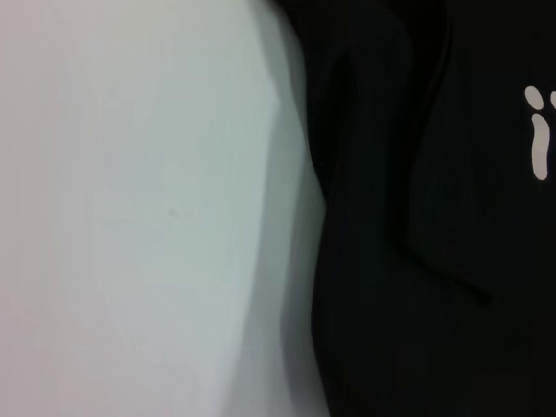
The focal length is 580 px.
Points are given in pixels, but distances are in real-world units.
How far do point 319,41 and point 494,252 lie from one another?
0.377ft

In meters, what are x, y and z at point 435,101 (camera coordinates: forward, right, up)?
(0.235, 0.063, 0.043)

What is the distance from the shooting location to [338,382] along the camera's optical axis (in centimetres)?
19.6

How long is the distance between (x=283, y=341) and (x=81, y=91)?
4.14 inches

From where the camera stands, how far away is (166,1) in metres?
0.206

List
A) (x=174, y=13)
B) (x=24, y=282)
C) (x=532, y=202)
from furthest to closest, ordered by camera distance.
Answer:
(x=532, y=202)
(x=174, y=13)
(x=24, y=282)

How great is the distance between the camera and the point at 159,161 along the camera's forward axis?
192 millimetres

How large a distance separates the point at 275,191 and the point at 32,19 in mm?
96

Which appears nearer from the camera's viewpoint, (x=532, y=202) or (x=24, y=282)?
(x=24, y=282)

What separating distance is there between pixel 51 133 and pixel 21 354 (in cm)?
6.4

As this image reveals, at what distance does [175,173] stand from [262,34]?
0.223 feet

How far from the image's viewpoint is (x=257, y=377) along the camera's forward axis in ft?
0.636

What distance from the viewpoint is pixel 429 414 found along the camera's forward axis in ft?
0.702

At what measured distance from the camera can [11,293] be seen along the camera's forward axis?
16.3 centimetres

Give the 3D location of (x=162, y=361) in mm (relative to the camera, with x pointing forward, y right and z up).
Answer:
(179, -35, -47)

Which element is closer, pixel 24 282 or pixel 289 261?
pixel 24 282

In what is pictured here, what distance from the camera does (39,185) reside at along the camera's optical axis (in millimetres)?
172

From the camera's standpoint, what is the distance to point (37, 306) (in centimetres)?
16.5

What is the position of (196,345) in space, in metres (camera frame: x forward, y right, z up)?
(0.186, -0.026, -0.044)

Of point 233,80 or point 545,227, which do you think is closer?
point 233,80

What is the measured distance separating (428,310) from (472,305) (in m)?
0.026

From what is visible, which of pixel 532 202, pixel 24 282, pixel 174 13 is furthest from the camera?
pixel 532 202

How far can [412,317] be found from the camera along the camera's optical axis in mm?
218
